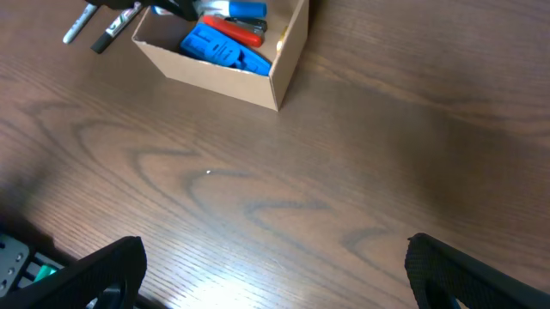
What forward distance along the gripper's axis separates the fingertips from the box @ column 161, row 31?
35.7 centimeters.
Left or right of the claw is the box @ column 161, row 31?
Left.
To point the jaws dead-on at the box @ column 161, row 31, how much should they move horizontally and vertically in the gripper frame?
Left: 16.1 centimeters, then up: 6.6 centimeters.
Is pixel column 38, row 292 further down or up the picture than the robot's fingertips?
Down.
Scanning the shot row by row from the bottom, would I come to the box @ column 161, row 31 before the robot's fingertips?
No.
